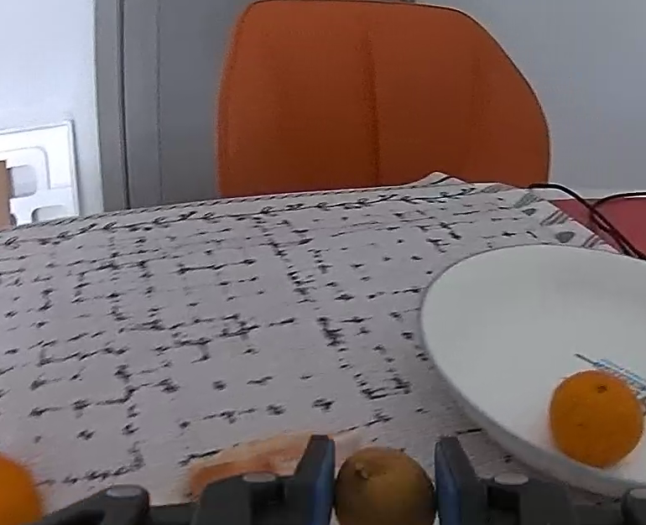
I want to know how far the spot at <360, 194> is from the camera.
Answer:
520 millimetres
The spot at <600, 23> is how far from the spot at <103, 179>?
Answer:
1251 millimetres
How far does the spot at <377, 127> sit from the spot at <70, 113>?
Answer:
1034 millimetres
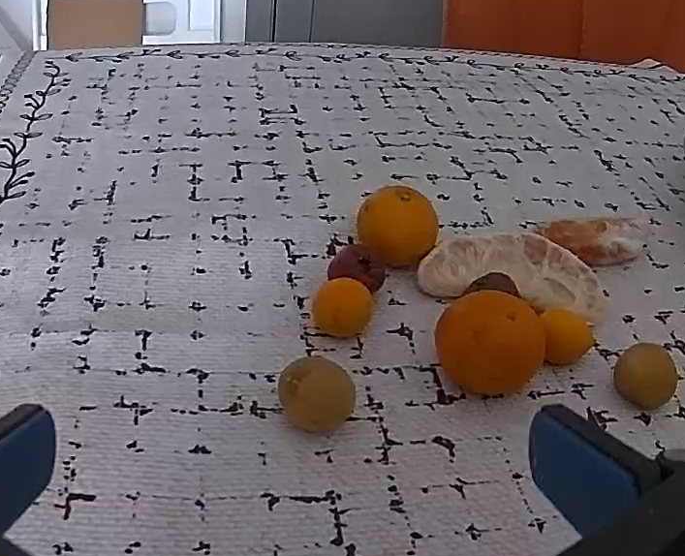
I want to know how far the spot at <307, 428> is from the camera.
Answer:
247 millimetres
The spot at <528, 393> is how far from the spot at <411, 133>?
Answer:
219 millimetres
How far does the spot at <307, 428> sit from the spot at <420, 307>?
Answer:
92 millimetres
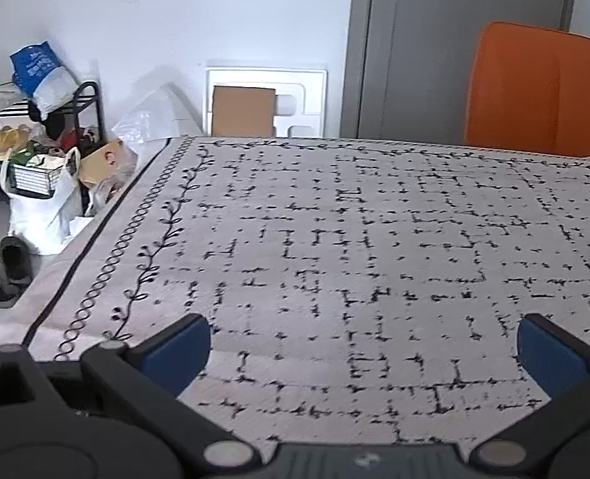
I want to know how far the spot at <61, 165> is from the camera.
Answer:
1457 millimetres
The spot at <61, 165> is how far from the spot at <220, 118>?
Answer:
623 millimetres
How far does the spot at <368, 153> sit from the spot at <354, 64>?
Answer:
1223 millimetres
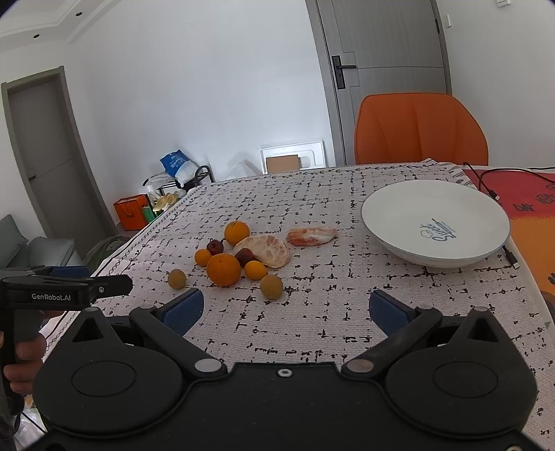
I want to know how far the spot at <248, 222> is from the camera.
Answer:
423 millimetres
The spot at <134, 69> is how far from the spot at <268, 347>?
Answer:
2399 millimetres
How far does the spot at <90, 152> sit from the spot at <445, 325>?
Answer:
2937 millimetres
